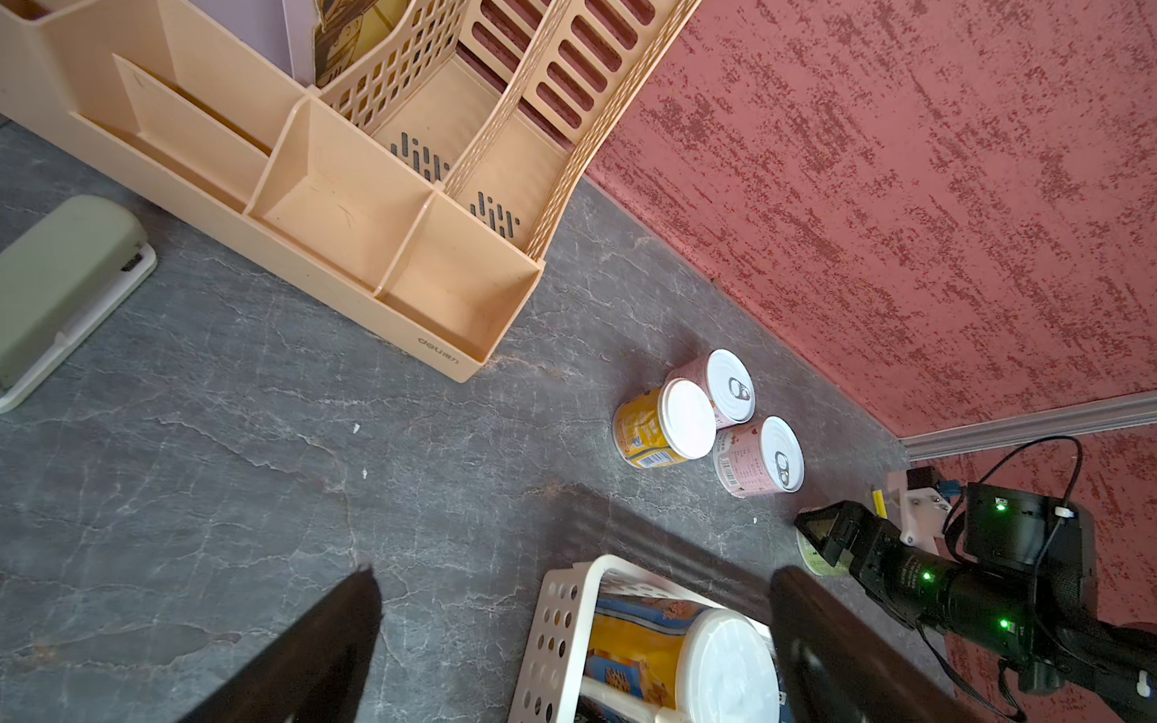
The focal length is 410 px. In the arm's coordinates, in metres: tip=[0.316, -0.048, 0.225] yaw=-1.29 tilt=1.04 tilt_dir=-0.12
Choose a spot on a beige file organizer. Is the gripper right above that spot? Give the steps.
Beige file organizer: at (338, 207)
Spot straight below the gripper: (384, 574)
Offset right in the image ≈ -0.079 m
Offset up in the image ≈ 0.216 m
Image right, in the arm's axes = (cos(yaw), sin(yaw)) = (cos(-1.29), sin(-1.29)) = (0.277, -0.961)
Image up, in the arm's axes = (-sin(yaw), cos(yaw)) = (0.961, 0.277)
Move = offset right × image right + offset up × image up = -0.079 × (0.277, -0.961) + 0.216 × (0.961, 0.277) = (0.186, 0.136) m
New position = tip + move = (0.316, -0.048) + (0.186, 0.136) = (0.502, 0.088) m
Distance to move = √(0.186² + 0.136²) = 0.230 m
Lined up (within 0.02 m)? 0.230 ≥ 0.02, so no
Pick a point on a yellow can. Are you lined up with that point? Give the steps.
Yellow can: at (645, 431)
Spot straight below the gripper: (384, 574)
Offset right in the image ≈ 0.187 m
Offset up in the image ≈ 0.105 m
Image right, in the arm's axes = (cos(yaw), sin(yaw)) = (cos(-1.29), sin(-1.29)) = (0.277, -0.961)
Image up, in the arm's axes = (-sin(yaw), cos(yaw)) = (0.961, 0.277)
Move = offset right × image right + offset up × image up = 0.187 × (0.277, -0.961) + 0.105 × (0.961, 0.277) = (0.153, -0.151) m
New position = tip + move = (0.316, -0.048) + (0.153, -0.151) = (0.469, -0.199) m
Distance to move = √(0.153² + (-0.151)²) = 0.215 m
Lined up (within 0.02 m)? 0.215 ≥ 0.02, so no
